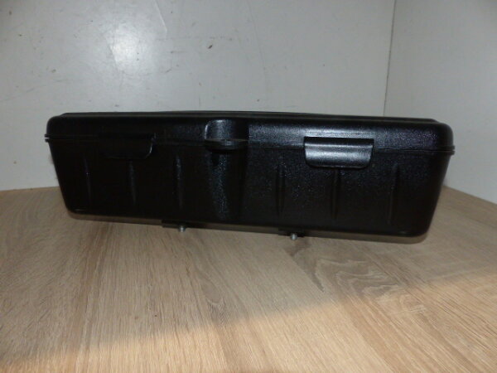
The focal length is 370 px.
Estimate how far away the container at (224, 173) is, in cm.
43.8
